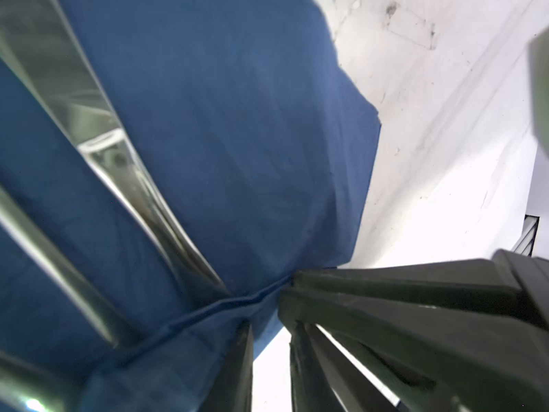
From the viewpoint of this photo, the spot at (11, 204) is 55 millimetres away.
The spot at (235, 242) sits 90 millimetres from the camera.
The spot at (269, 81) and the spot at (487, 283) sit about 99 millimetres from each other.
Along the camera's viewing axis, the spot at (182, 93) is 69 millimetres out.
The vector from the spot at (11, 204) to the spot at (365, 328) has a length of 103 millimetres.
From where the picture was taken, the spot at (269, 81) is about 82 millimetres away.
